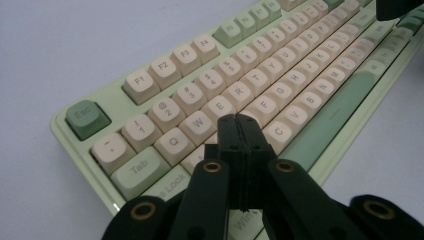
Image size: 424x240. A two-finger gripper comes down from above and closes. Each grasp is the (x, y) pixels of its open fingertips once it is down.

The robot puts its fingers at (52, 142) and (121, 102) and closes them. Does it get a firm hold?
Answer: Yes

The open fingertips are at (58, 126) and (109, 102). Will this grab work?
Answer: Yes

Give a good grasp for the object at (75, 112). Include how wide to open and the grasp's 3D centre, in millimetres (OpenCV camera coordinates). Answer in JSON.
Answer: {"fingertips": [[54, 139], [118, 103]], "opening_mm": 39, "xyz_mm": [-72, 0, 127]}

